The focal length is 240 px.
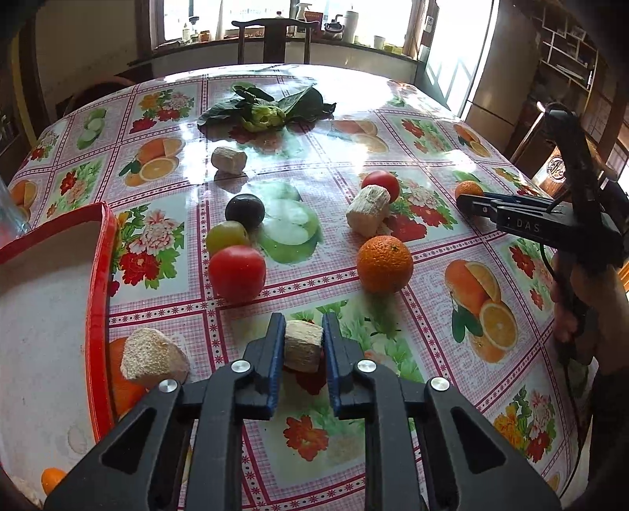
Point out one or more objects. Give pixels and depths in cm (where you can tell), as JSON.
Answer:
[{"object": "pale chunk", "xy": [153, 358], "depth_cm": 8.6}, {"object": "red-rimmed tray", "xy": [100, 275], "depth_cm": 11.2}, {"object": "chair", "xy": [275, 39]}, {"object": "dark plum", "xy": [244, 211], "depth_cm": 15.8}, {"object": "green fruit", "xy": [227, 236], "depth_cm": 14.0}]

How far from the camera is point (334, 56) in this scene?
3.572ft

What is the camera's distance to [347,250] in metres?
0.168

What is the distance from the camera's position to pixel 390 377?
71mm

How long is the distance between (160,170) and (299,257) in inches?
6.96

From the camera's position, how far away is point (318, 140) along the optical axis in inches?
10.11

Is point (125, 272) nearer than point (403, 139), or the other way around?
point (125, 272)

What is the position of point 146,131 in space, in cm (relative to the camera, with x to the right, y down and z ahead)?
(-20.5, -16.6, 23.8)

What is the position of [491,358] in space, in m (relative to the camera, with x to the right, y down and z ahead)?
(0.135, 0.072, 0.123)

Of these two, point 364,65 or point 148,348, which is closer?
point 148,348

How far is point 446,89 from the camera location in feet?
3.388

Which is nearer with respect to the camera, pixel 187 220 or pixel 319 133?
pixel 187 220

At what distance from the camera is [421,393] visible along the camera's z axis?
6.6cm

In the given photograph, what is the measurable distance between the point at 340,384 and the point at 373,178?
16.0cm

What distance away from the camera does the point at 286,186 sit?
0.204 m

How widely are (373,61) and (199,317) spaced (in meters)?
1.744

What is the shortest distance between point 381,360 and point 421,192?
0.589ft

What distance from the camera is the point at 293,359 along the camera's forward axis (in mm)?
109
